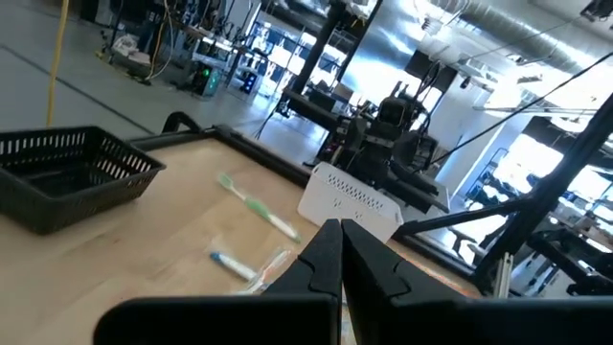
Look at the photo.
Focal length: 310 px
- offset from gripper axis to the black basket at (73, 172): 29.8 cm to the left and 6.8 cm down
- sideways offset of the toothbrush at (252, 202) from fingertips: 11.0 cm to the left
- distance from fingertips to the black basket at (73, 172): 39.8 cm
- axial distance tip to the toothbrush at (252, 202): 39.2 cm
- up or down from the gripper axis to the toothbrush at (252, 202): down
